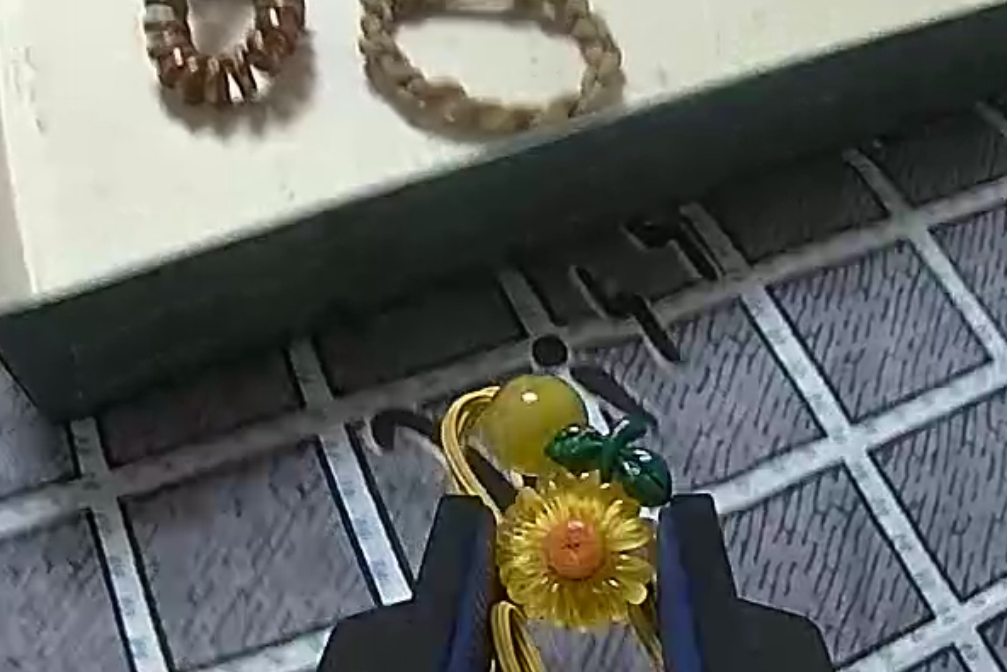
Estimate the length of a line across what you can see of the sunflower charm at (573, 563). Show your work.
Actual size ≈ 1.8 cm
Edge pixels: (573, 475), (573, 628)
Apparent size = 628 - 475 = 153 px
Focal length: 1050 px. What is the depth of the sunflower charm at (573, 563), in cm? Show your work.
Depth = focal length · actual size / apparent size = 1050 · 1.8 / 153 = 12.4 cm
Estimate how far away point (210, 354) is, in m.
0.182
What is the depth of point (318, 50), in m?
0.239
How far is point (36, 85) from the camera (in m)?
0.229
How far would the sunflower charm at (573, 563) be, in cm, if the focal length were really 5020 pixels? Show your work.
Depth = focal length · actual size / apparent size = 5020 · 1.8 / 153 = 59.1 cm
